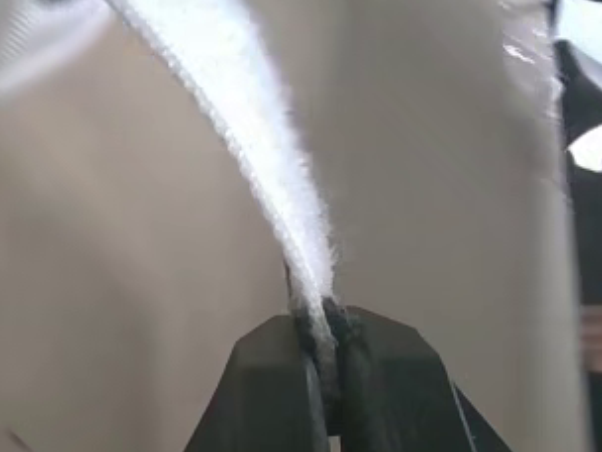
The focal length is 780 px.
| pixel <224, 409> camera range | 0.073 metres |
| pixel <296, 347> observed depth | 0.083 metres |
| spatial distance pixel <296, 347> to pixel <395, 439> | 0.018 metres |
| pixel <335, 345> distance from lens | 0.086 metres |
| pixel <298, 290> distance from lens | 0.093 metres |
| depth reading for pixel <347, 389> | 0.079 metres |
